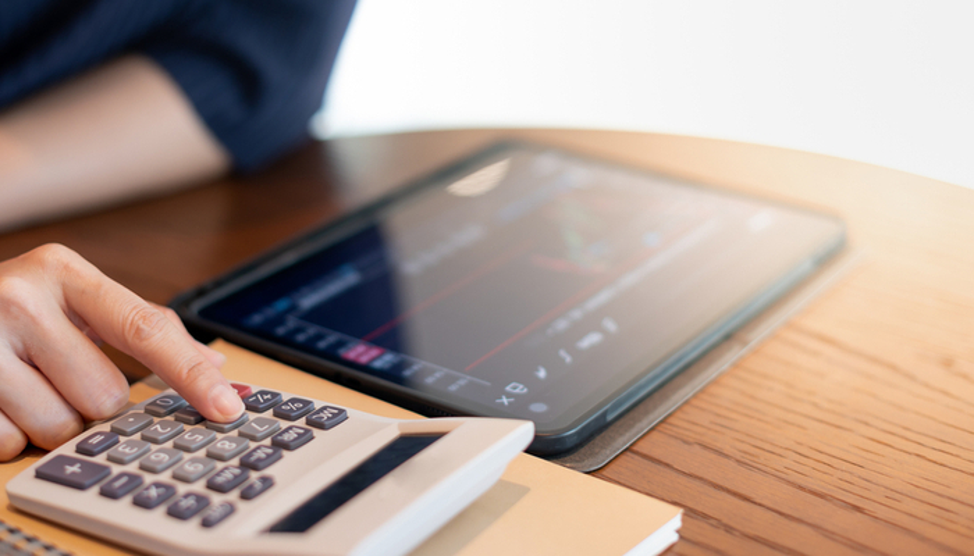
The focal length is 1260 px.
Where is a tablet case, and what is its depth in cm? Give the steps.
Position in the image: (704, 370)
Endpoints: (571, 467), (860, 250)
Size in pixels = √((860 − 571)² + (467 − 250)²) = 361 px
True size ≈ 13.6 cm
Depth = focal length × true size / size in pixels = 1260 × 13.6 / 361 = 47.5 cm
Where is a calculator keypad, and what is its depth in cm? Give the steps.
Position in the image: (192, 441)
Endpoints: (39, 477), (345, 419)
Size in pixels = √((345 − 39)² + (477 − 419)²) = 311 px
True size ≈ 10.0 cm
Depth = focal length × true size / size in pixels = 1260 × 10.0 / 311 = 40.5 cm
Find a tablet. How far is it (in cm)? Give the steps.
Position in the image: (518, 288)
Endpoints: (184, 316), (841, 243)
Size in pixels = √((841 − 184)² + (316 − 243)²) = 661 px
True size ≈ 28.0 cm
Depth = focal length × true size / size in pixels = 1260 × 28.0 / 661 = 53.4 cm
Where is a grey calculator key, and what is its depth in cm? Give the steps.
Position in the image: (73, 471)
Endpoints: (36, 470), (110, 473)
Size in pixels = √((110 − 36)² + (473 − 470)²) = 74 px
True size ≈ 2.3 cm
Depth = focal length × true size / size in pixels = 1260 × 2.3 / 74 = 39.2 cm
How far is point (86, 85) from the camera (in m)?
0.721
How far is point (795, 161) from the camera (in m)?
0.678
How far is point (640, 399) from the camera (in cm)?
46.0
